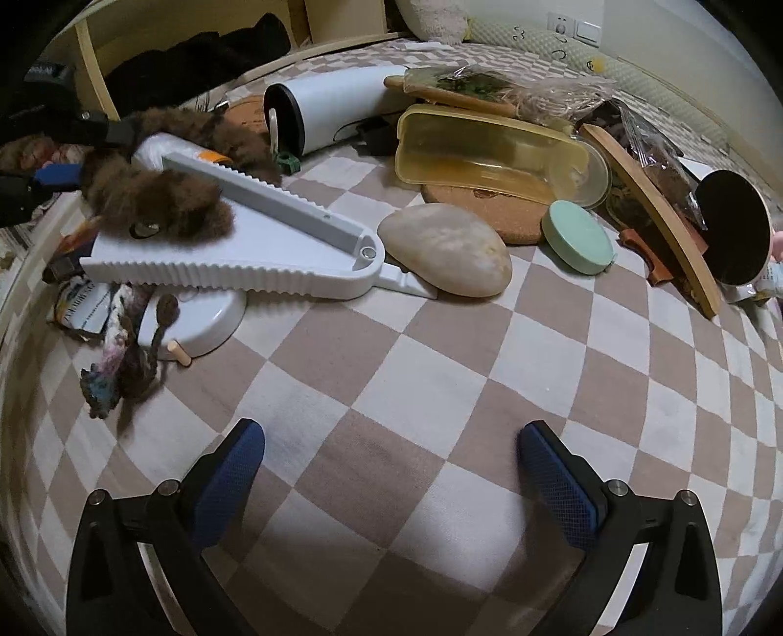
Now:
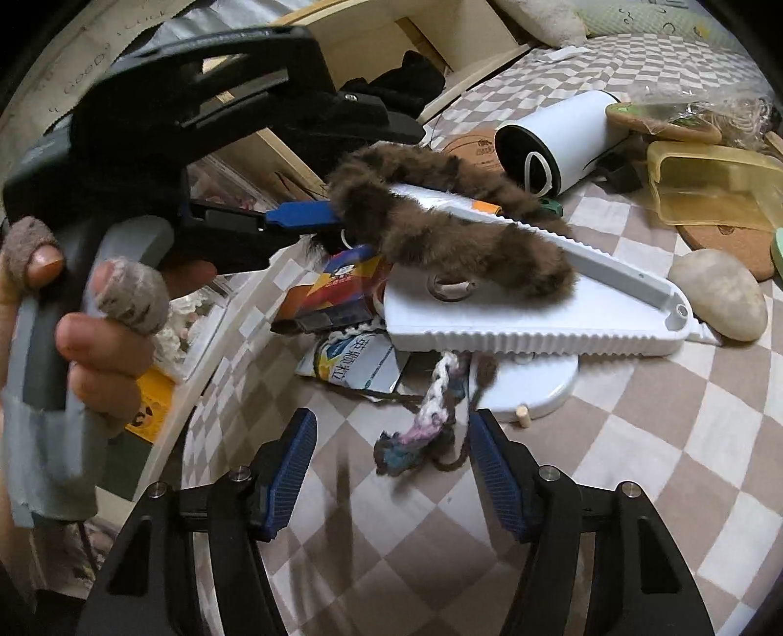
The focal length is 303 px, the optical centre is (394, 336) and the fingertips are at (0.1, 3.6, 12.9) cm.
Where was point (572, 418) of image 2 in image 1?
[230, 360]
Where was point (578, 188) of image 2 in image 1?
[331, 149]
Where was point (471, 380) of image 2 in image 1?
[149, 316]
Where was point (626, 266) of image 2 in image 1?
[313, 207]
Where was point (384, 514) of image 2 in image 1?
[88, 453]
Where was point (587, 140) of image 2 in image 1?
[351, 103]
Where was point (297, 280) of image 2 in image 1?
[74, 229]
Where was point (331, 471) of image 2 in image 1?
[60, 415]
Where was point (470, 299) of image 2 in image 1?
[154, 236]
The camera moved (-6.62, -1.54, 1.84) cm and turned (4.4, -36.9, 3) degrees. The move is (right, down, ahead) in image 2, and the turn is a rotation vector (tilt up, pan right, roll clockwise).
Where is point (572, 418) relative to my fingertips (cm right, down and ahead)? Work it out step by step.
In image 1: (230, 360)
Lens distortion: too large to triangulate
Depth by eye ≈ 11.4 cm
Right of the camera ≈ 7.9 cm
Down from the camera ≈ 3.6 cm
Offset = (right, down, depth) − fingertips = (7.9, 3.6, 11.4) − (0.1, 3.6, 12.9) = (7.8, 0.0, -1.5) cm
Between the fingers? no
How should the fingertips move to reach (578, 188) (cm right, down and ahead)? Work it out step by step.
In image 1: (331, 149)
Lens distortion: too large to triangulate
Depth by eye ≈ 18.6 cm
Right of the camera ≈ 14.5 cm
Down from the camera ≈ -11.7 cm
Offset = (right, down, depth) − fingertips = (14.5, -11.7, 18.6) − (0.1, 3.6, 12.9) = (14.4, -15.3, 5.7) cm
Between the fingers? no
